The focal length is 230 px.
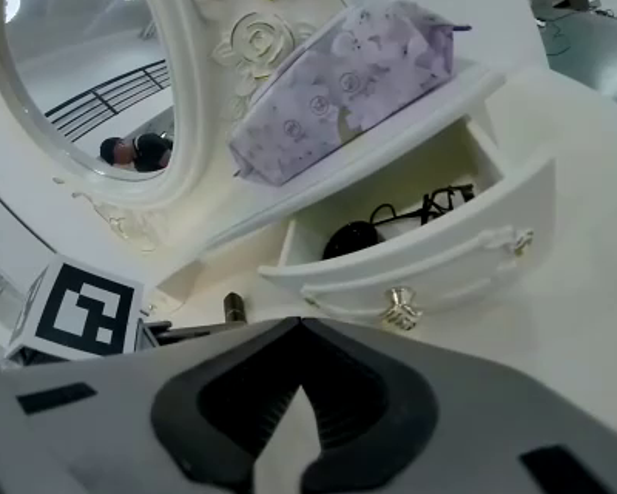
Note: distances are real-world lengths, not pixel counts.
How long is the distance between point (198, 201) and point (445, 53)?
37.8 cm

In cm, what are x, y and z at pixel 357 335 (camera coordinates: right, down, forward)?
(2.0, 3.7, 9.6)

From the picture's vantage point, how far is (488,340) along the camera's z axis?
0.354 feet

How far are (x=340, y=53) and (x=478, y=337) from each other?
173 millimetres

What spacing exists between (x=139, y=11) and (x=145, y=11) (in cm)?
13.6

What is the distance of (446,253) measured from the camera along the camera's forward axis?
0.301 feet

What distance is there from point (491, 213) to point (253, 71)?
9.21 inches

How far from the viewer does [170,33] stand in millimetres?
152

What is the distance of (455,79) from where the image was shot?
0.306 ft

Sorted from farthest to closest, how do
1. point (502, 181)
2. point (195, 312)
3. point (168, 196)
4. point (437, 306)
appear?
point (195, 312)
point (168, 196)
point (437, 306)
point (502, 181)

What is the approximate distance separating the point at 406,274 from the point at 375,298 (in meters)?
0.030

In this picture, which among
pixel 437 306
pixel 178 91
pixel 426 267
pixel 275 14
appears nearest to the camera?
pixel 426 267

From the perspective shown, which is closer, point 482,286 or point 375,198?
point 482,286

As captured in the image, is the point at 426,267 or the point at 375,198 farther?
the point at 375,198

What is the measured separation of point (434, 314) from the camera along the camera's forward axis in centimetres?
13.3

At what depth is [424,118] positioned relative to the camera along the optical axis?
10.4 cm

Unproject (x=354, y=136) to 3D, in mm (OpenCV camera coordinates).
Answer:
(29, -69, 135)

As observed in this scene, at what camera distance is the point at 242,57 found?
17.9cm

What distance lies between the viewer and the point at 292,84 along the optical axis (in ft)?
0.379

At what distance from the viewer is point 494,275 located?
9.9cm

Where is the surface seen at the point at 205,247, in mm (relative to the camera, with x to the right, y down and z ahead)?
(-117, 3, 256)

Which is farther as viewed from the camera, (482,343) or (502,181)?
(482,343)

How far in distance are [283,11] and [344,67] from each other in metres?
0.126
